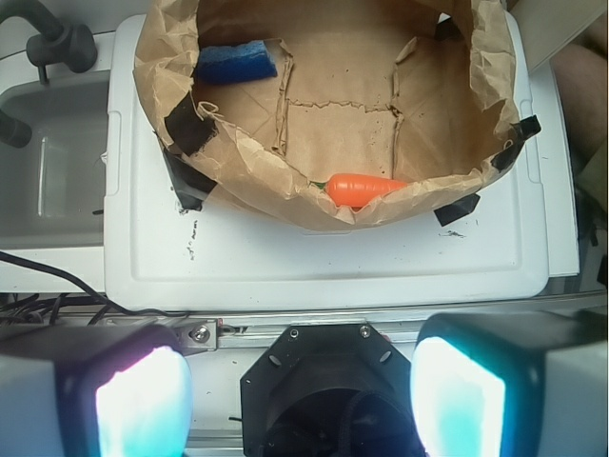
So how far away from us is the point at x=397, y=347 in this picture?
The depth is 270 mm.
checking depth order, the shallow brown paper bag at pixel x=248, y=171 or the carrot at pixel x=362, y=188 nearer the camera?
The closer one is the shallow brown paper bag.
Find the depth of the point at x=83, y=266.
Looks like 291 mm.
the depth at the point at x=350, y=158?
Roughly 289 mm from the viewpoint.
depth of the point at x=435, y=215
It's about 281 mm away.
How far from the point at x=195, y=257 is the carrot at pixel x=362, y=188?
158 mm
